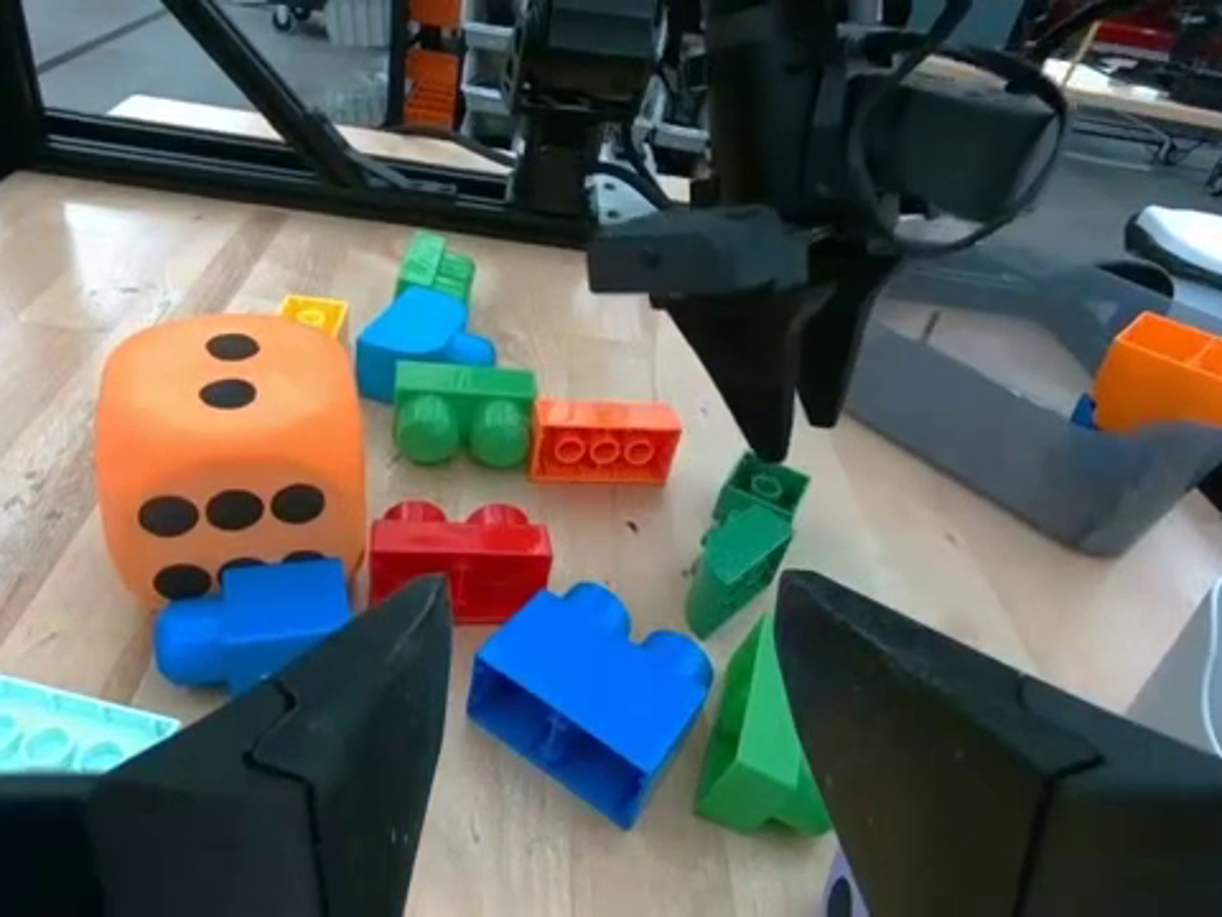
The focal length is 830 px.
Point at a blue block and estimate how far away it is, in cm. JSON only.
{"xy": [586, 699], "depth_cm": 24.7}
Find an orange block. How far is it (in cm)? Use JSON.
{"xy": [230, 416], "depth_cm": 24.8}
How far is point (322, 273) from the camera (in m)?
0.493
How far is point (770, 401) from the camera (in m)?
0.296
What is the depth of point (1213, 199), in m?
3.381
